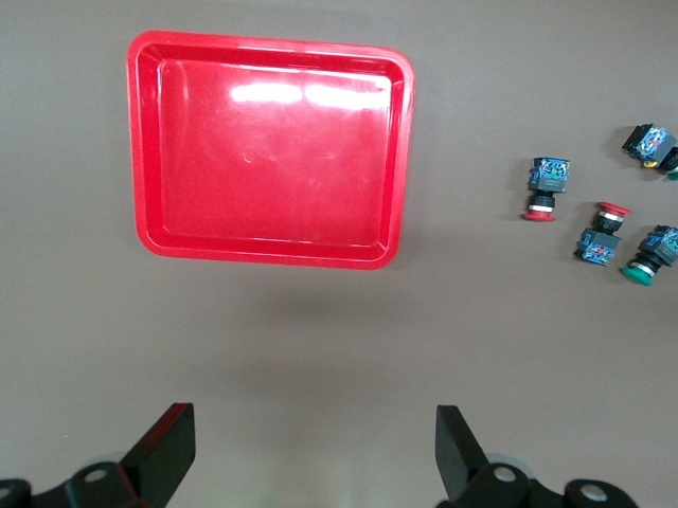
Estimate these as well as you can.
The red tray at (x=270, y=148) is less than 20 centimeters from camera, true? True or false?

false

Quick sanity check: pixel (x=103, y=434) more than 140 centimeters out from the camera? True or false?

false

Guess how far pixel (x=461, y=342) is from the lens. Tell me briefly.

Maybe 58.7 centimeters.

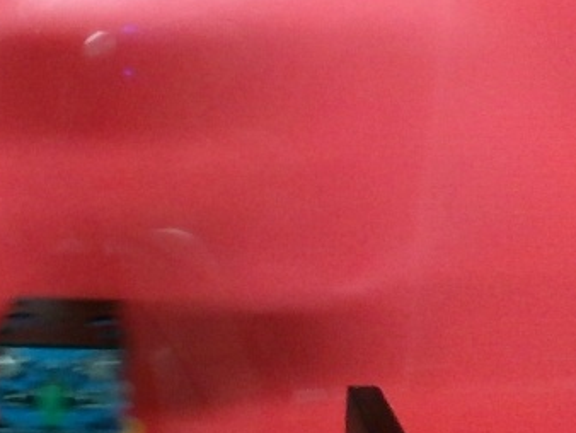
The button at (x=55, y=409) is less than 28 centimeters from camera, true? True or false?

true

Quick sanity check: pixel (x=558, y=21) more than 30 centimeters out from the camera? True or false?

false

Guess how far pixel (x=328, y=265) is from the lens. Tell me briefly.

Maybe 20.0 centimeters.

